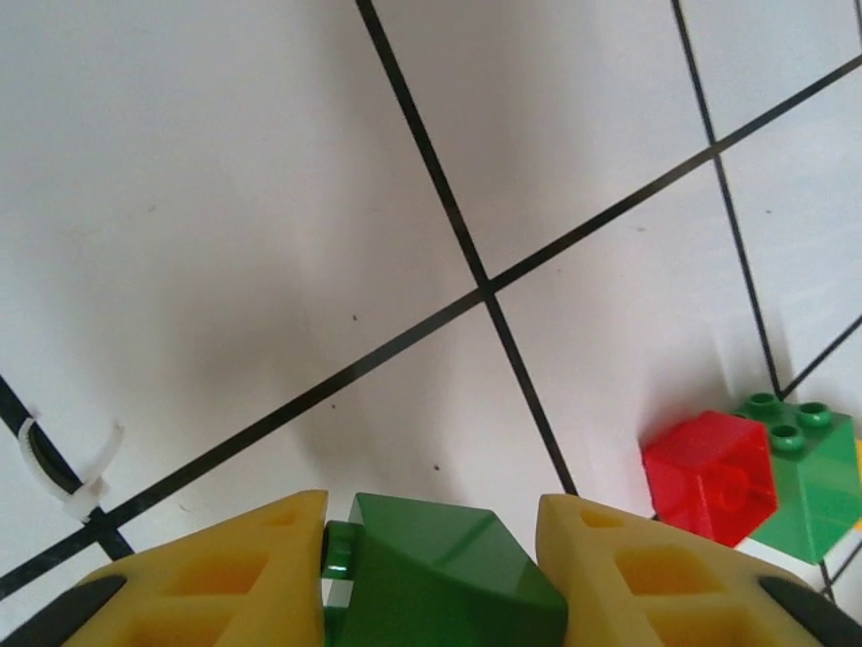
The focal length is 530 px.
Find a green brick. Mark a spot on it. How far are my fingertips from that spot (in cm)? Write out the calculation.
Where the fingertips would meet: at (436, 520), depth ≈ 9.4 cm
Green brick: at (812, 444), depth ≈ 16.4 cm
Forward = object depth - fingertip depth = 16.4 - 9.4 = 7.0 cm
Right of the fingertips ≈ 11.8 cm
Down from the fingertips ≈ 0.2 cm
Straight-line distance = √(forward² + right² + down²) = √(7.0² + 11.8² + 0.2²) = 13.7 cm
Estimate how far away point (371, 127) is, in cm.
12.2
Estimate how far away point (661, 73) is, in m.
0.161
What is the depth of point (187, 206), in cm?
10.6
